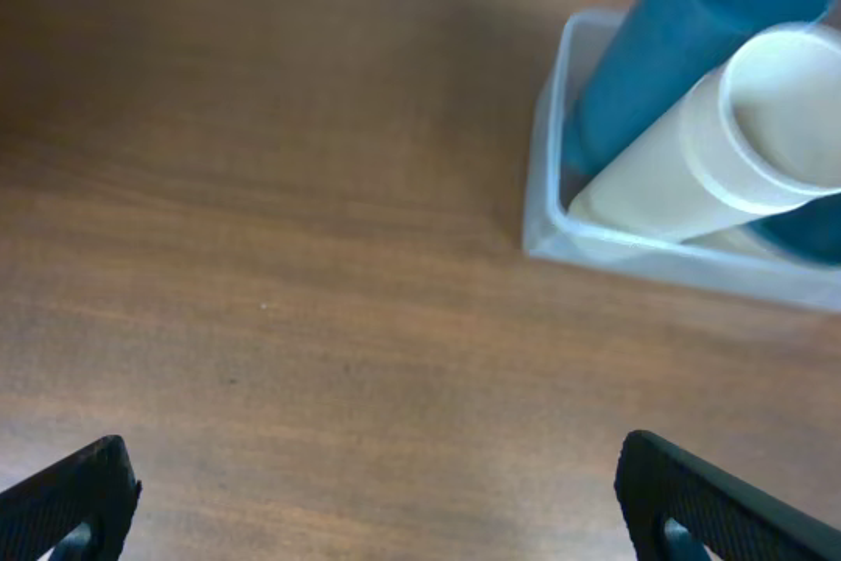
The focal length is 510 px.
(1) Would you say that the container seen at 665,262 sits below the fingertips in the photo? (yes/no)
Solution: No.
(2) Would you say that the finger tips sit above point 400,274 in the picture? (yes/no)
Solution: No.
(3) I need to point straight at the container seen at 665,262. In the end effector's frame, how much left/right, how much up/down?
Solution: You'd move 21.6 centimeters right and 8.3 centimeters down.
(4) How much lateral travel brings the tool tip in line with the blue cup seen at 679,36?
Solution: My estimate is 17.3 centimeters right.
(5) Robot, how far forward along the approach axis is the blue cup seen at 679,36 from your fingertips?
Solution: It's 25.2 centimeters.
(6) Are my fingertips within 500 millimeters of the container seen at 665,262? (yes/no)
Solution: yes
